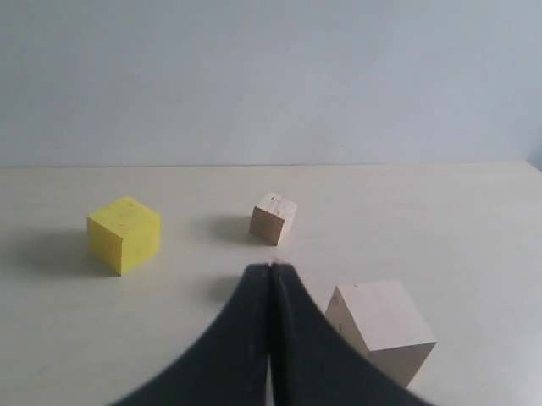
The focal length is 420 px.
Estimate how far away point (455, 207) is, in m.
0.785
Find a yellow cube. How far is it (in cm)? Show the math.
Location: (124, 234)
Endpoints: (90, 253), (158, 214)
Size in pixels = sqrt((158 - 90)**2 + (253 - 214)**2) = 78 px
Physical size ~ 9.4 cm
Distance from the camera = focal length * physical size / size in pixels = 420 * 9.4 / 78 = 50.6 cm
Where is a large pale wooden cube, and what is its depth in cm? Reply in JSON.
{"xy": [381, 325], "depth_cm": 41.3}
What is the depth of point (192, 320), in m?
0.469
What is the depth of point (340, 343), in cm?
7.8
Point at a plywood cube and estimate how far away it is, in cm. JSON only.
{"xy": [273, 216], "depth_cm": 58.2}
